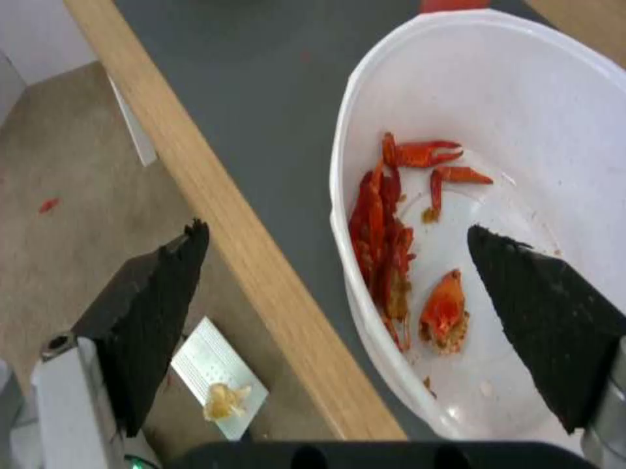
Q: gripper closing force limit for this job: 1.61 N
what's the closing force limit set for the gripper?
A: the gripper's closing force limit is 1.61 N.
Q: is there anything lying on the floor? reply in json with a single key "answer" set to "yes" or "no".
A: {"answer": "yes"}
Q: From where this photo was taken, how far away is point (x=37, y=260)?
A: 103.7cm
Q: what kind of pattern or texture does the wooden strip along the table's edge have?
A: light wood grain
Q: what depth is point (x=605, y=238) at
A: 22.7cm
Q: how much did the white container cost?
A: can't tell from the photo
